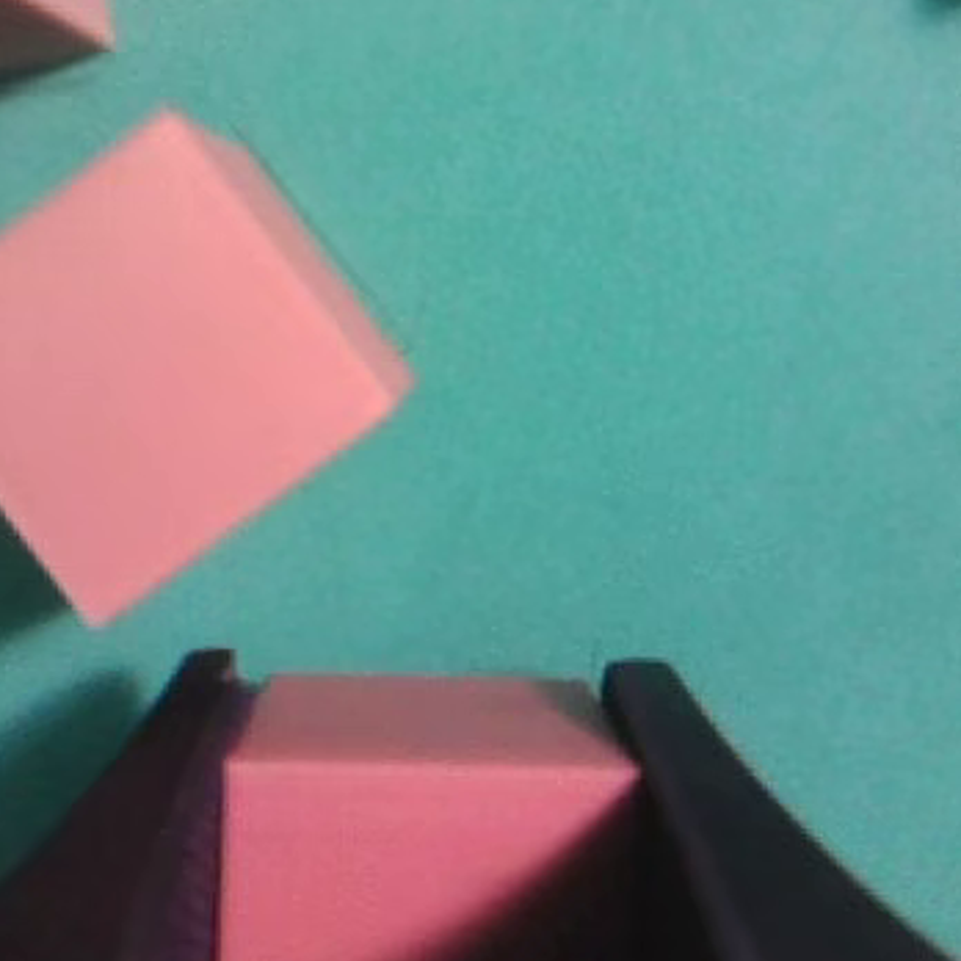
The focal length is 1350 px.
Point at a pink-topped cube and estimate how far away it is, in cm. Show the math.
Pixel: (153, 352)
Endpoints: (34, 211), (258, 510)
Apparent size = √((258 − 34)² + (510 − 211)²) = 374 px
True size ≈ 2.9 cm
Depth = focal length × true size ÷ apparent size = 1350 × 2.9 ÷ 374 = 10.5 cm
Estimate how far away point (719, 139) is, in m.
0.135
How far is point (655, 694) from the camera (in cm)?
11.0
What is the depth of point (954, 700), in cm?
13.6
